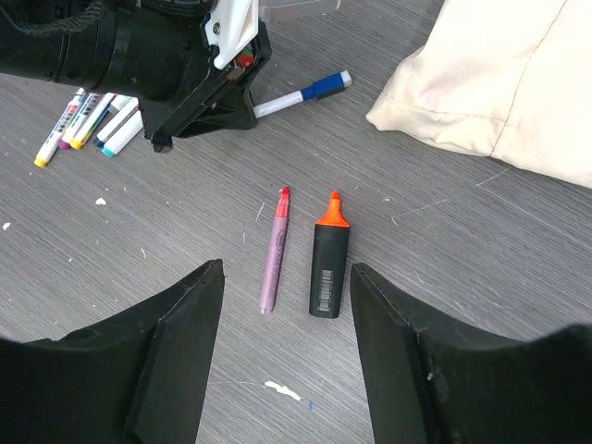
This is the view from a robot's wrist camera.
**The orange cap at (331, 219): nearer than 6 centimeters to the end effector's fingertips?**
No

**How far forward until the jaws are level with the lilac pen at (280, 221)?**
Approx. 4.4 inches

